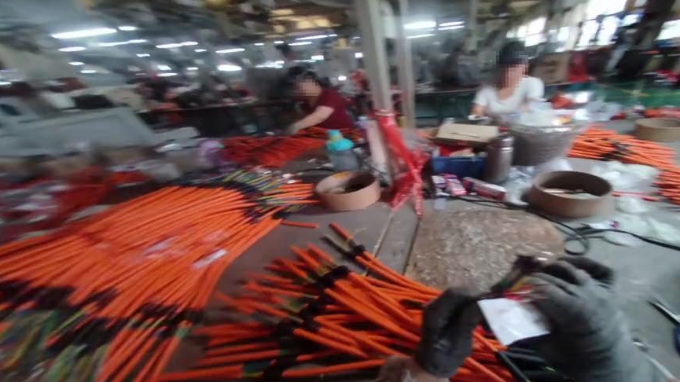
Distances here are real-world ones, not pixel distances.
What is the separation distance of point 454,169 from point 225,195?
0.714m

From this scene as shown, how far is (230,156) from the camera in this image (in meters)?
1.618

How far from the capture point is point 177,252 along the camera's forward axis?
72.6cm

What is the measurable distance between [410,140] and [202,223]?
2.627 ft

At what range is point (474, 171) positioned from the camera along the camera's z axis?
2.678 feet

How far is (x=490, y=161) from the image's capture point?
70.9 cm

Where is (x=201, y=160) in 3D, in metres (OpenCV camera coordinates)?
(-0.642, -0.188, 1.543)

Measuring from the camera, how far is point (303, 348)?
0.448 m

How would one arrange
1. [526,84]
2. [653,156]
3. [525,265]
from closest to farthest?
[525,265] < [653,156] < [526,84]

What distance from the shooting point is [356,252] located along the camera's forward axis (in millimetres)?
651

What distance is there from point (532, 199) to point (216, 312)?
0.908m

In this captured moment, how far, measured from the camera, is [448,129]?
3.500 ft

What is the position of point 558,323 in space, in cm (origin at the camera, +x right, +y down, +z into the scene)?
(16.0, 13.3, 13.4)

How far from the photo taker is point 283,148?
66.05 inches

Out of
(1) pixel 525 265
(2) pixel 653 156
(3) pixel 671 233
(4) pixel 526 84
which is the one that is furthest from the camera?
(4) pixel 526 84

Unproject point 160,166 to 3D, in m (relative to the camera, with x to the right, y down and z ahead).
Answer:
(-0.786, -0.137, 1.512)

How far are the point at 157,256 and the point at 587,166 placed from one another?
1.345 meters

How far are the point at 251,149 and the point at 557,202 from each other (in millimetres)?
1596

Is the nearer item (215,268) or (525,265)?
(525,265)

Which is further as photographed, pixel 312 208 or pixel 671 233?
pixel 312 208

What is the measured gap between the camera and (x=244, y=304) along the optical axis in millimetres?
559

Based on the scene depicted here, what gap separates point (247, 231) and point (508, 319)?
77.8 cm

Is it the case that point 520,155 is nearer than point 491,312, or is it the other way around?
point 491,312
